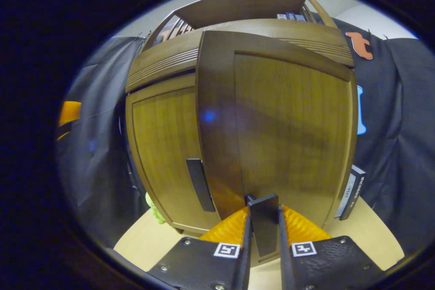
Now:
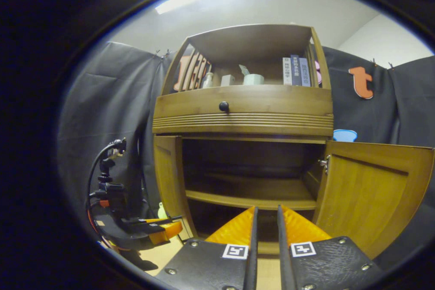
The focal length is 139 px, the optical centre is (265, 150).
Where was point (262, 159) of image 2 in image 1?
hidden
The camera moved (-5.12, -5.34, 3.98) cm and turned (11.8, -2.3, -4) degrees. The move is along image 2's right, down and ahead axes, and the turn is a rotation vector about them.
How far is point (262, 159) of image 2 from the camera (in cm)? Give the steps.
In image 1: hidden, so can't triangulate
Depth by eye ≈ 71.9 cm
